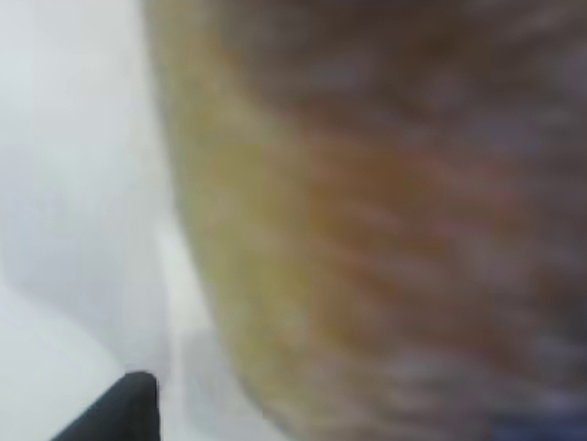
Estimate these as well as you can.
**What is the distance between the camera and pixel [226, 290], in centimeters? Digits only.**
11.9

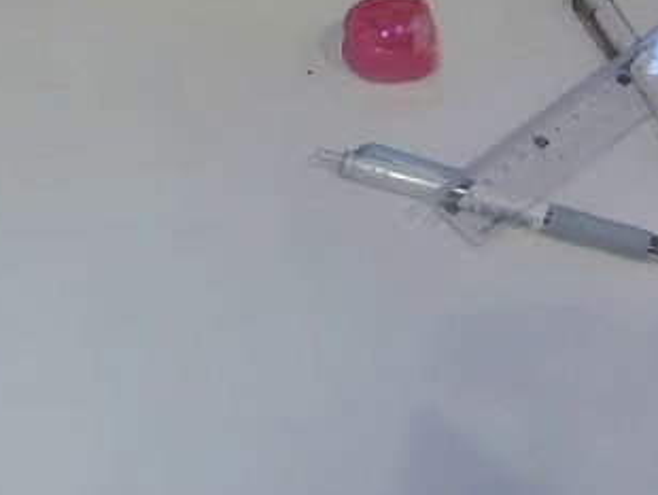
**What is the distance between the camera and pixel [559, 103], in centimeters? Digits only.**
45.5

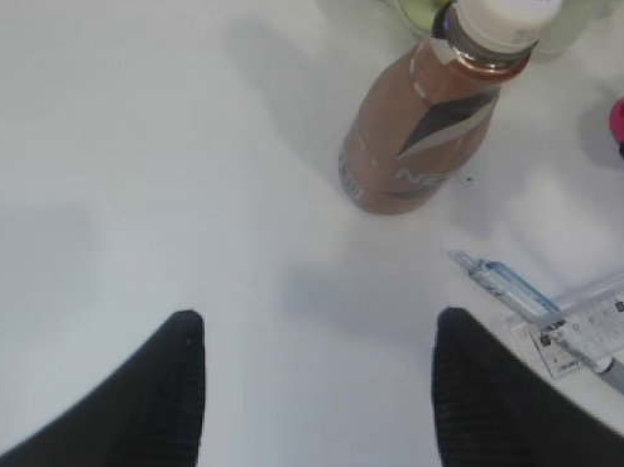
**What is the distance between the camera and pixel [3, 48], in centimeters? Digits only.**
34.0

